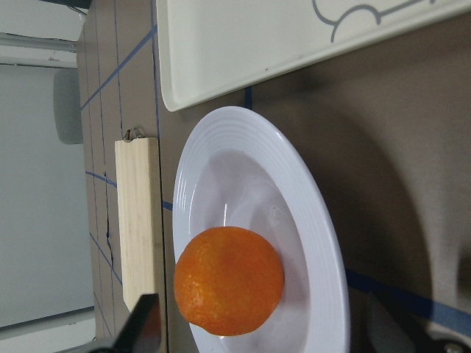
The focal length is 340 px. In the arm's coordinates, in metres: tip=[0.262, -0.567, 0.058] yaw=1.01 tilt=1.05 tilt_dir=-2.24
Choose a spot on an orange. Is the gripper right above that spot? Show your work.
Orange: at (229, 279)
Where the gripper would land: (310, 287)
Offset right in the picture ≈ -0.045 m
Offset up in the picture ≈ -0.003 m
Picture right, in the arm's axes = (cos(yaw), sin(yaw)) = (cos(1.01), sin(1.01)) = (0.532, 0.847)
Picture up, in the arm's axes = (-sin(yaw), cos(yaw)) = (-0.847, 0.532)
Move = offset right × picture right + offset up × picture up = -0.045 × (0.532, 0.847) + (-0.003) × (-0.847, 0.532) = (-0.021, -0.040) m
New position = tip + move = (0.262, -0.567) + (-0.021, -0.040) = (0.241, -0.607) m
Distance to move = √((-0.021)² + (-0.040)²) = 0.045 m
Lined up (within 0.02 m)? 0.045 ≥ 0.02, so no
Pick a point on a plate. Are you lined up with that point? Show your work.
Plate: at (243, 176)
Where the gripper would land: (310, 287)
Offset right in the picture ≈ -0.088 m
Offset up in the picture ≈ 0.057 m
Picture right, in the arm's axes = (cos(yaw), sin(yaw)) = (cos(1.01), sin(1.01)) = (0.532, 0.847)
Picture up, in the arm's axes = (-sin(yaw), cos(yaw)) = (-0.847, 0.532)
Move = offset right × picture right + offset up × picture up = -0.088 × (0.532, 0.847) + 0.057 × (-0.847, 0.532) = (-0.095, -0.044) m
New position = tip + move = (0.262, -0.567) + (-0.095, -0.044) = (0.167, -0.611) m
Distance to move = √((-0.095)² + (-0.044)²) = 0.105 m
Lined up (within 0.02 m)? 0.105 ≥ 0.02, so no
